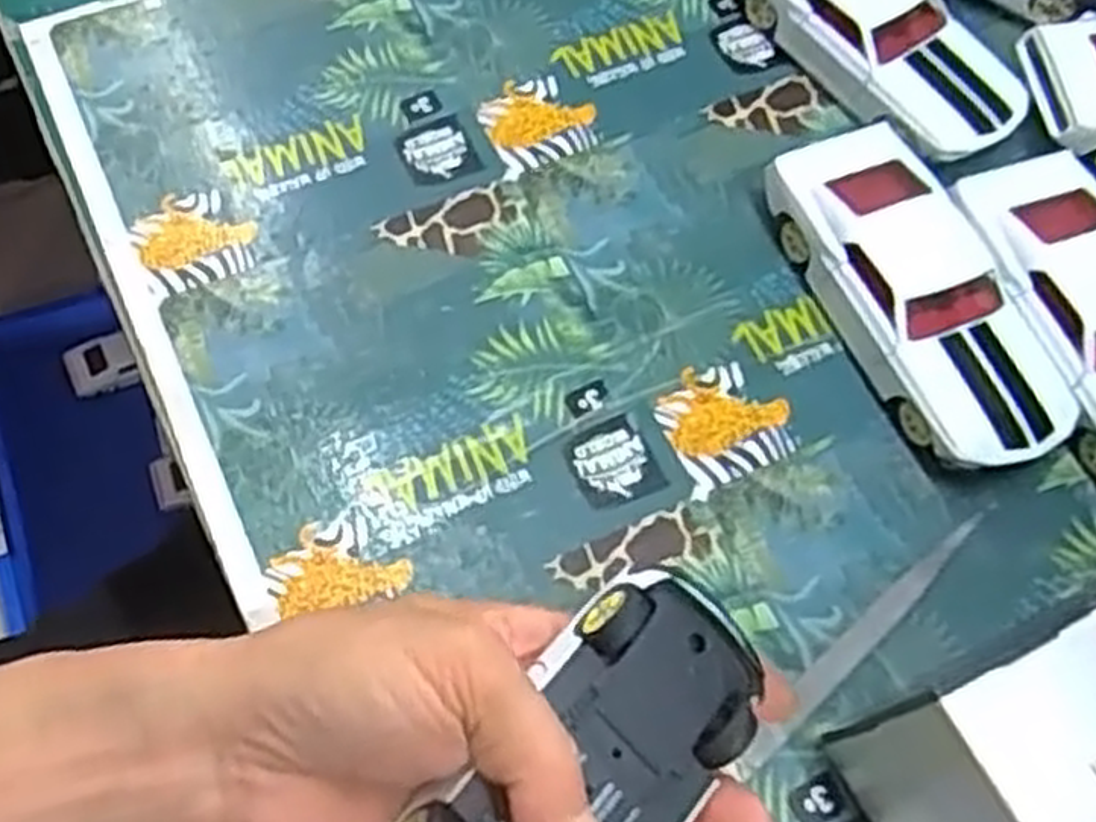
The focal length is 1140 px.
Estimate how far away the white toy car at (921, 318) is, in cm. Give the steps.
Edges: (818, 141), (1026, 463)
Real size: about 13.3 cm
Apparent size = sqrt((1026 - 818)^2 + (463 - 141)^2) = 383 px
Distance from the camera = focal length * real size / apparent size = 1140 * 13.3 / 383 = 39.6 cm
